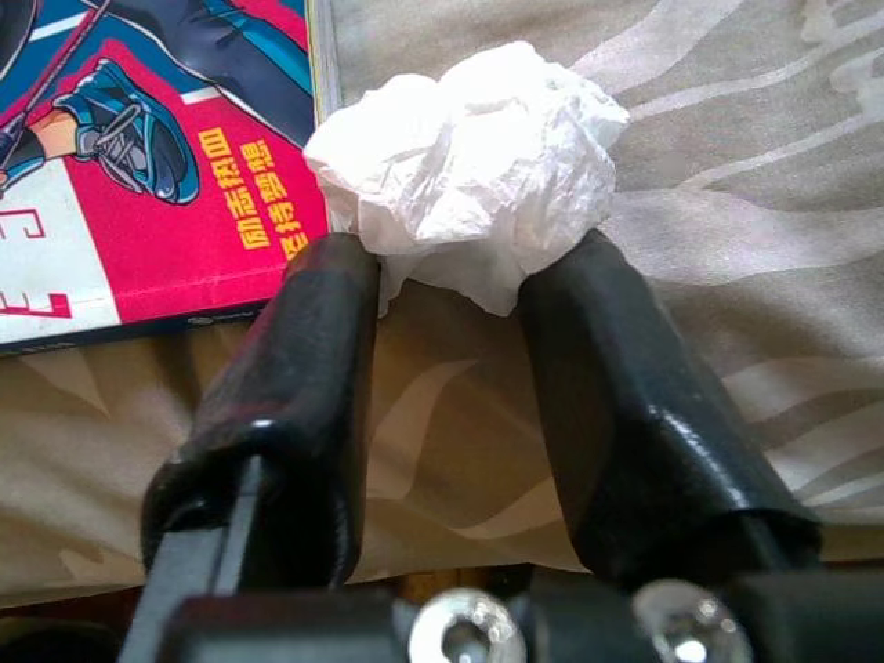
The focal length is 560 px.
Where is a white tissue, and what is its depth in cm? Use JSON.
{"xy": [467, 178], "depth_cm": 7.7}
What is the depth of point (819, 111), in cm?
9.6
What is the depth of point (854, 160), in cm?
9.5
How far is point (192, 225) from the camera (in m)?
0.111
